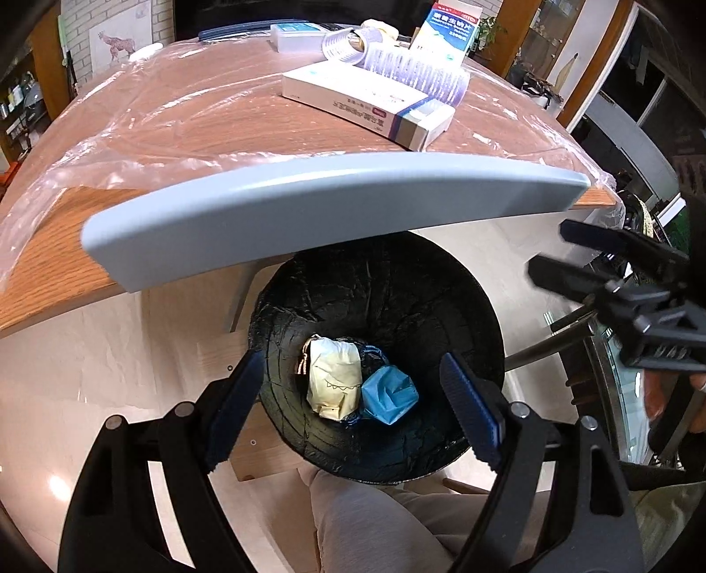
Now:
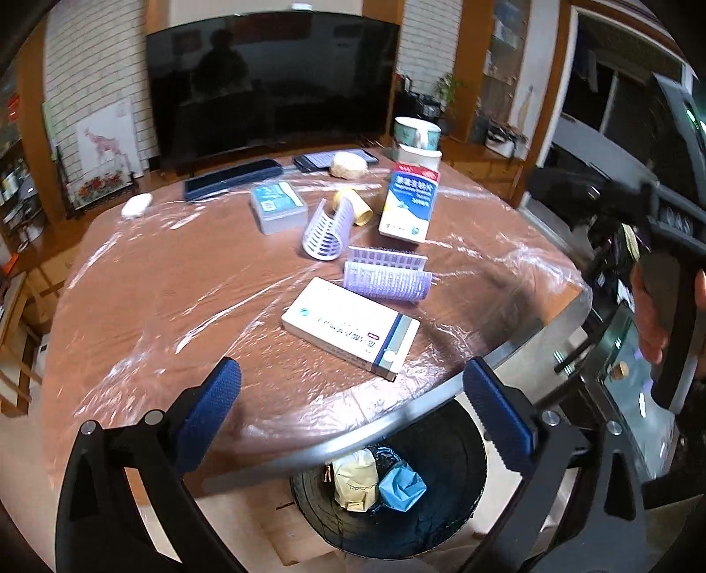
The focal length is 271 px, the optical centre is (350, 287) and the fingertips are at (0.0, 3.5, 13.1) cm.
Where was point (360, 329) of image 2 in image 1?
[380, 91]
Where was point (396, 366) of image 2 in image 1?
[427, 123]
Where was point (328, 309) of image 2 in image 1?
[342, 75]
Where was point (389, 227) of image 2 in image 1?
[421, 49]
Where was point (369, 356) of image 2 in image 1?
[390, 109]
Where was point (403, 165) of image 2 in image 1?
[441, 6]
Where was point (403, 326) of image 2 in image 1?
[434, 104]
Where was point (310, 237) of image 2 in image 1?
[331, 43]
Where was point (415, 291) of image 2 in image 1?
[448, 90]
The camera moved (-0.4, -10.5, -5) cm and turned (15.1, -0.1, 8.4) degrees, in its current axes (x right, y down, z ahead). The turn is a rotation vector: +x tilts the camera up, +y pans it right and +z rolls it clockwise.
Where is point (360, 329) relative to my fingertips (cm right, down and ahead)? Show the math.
Same point in image 1: (380, 91)
Lens distortion: too large to triangulate
Depth by eye ≈ 19.4 cm
Right of the camera = (x − centre x) × depth / focal length = (360 − 350) × 19.4 / 271 = 0.7 cm
Down from the camera = (y − centre y) × depth / focal length = (329 − 287) × 19.4 / 271 = 3.0 cm
From the fingertips = (right, down, depth) − fingertips = (0.7, 3.0, 19.4) − (0.0, 3.5, 13.1) = (0.7, -0.5, 6.3) cm
Between the fingers? no
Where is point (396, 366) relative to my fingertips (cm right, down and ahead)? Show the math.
Same point in image 1: (427, 123)
Lens distortion: too large to triangulate
Depth by eye ≈ 17.7 cm
Right of the camera ≈ 3.1 cm
Down from the camera ≈ 5.3 cm
From the fingertips = (right, down, depth) − fingertips = (3.1, 5.3, 17.7) − (0.0, 3.5, 13.1) = (3.1, 1.8, 4.6) cm
Between the fingers? no
